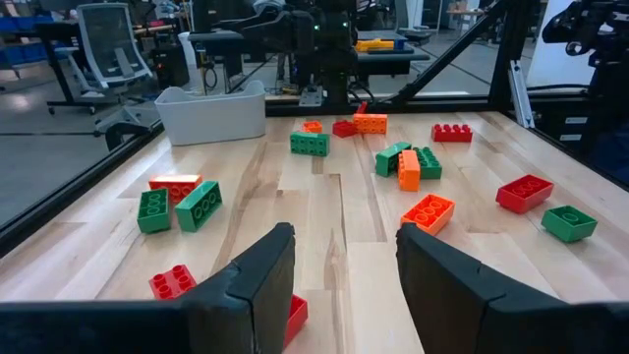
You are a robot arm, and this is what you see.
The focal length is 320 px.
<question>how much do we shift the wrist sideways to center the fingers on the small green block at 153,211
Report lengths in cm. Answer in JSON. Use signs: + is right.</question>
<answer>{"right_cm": -19.7}</answer>
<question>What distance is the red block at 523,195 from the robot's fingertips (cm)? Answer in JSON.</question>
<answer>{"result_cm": 33.8}</answer>
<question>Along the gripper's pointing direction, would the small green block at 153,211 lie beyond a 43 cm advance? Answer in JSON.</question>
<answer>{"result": false}</answer>
